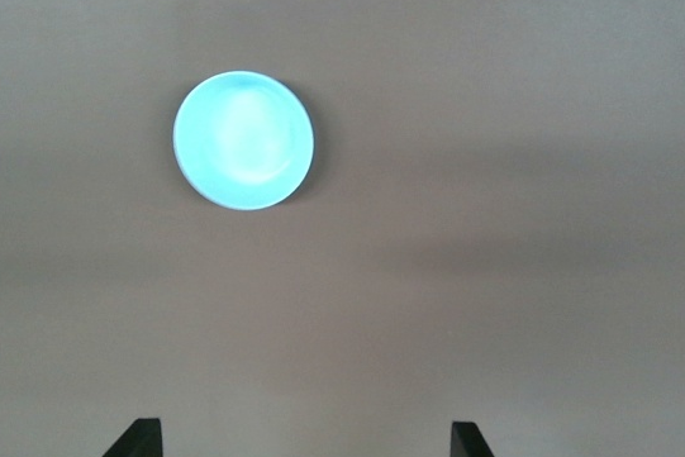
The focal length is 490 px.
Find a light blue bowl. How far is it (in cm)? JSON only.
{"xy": [243, 128], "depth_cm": 46.1}
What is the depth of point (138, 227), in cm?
49.3
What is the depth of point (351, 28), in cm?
43.5
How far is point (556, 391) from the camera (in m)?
0.597
